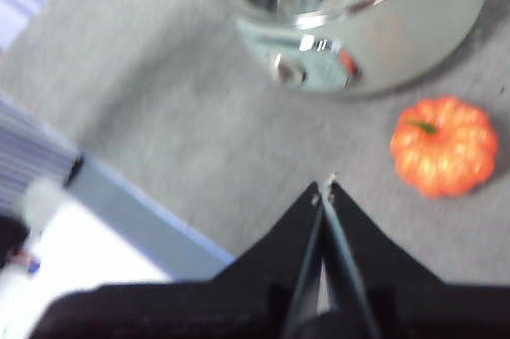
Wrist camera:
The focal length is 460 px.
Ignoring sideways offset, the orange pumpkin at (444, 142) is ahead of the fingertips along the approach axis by 20.5 centimeters.
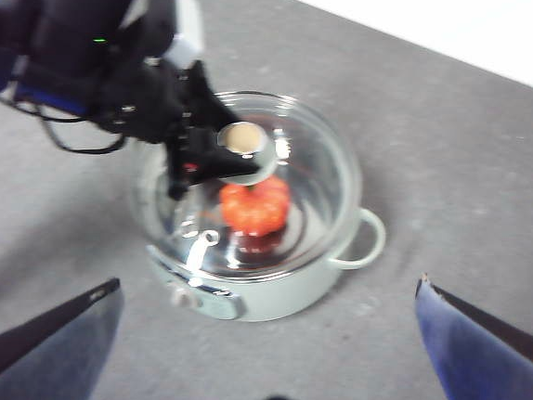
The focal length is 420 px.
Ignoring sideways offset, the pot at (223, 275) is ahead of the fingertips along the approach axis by 22.2 centimeters.
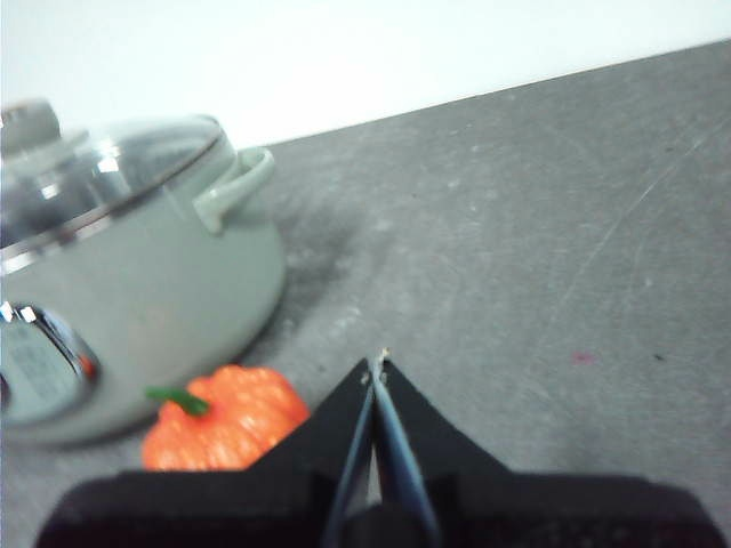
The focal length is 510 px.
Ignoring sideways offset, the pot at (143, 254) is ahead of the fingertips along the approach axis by 15.9 centimeters.
